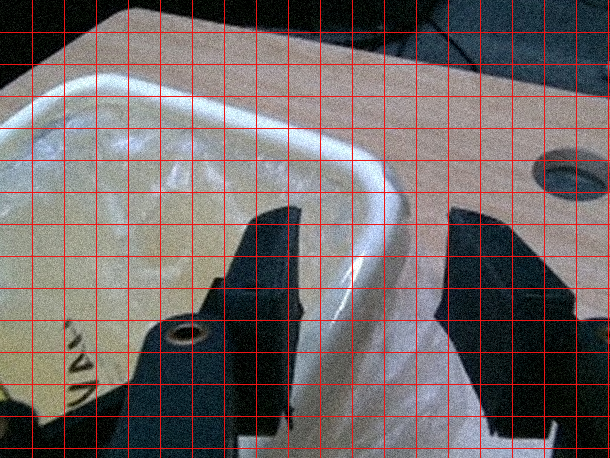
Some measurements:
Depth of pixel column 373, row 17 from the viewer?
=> About 159.7 centimeters.
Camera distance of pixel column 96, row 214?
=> About 21.5 centimeters.
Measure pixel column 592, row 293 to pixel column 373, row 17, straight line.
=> About 150.1 centimeters.
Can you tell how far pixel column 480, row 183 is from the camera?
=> About 33.7 centimeters.
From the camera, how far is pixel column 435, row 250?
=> About 31.0 centimeters.
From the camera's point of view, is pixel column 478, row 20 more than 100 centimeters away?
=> Yes.
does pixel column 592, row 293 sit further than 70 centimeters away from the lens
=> No.
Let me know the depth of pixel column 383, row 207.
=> About 13.9 centimeters.
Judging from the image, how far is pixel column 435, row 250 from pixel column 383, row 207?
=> About 18.2 centimeters.
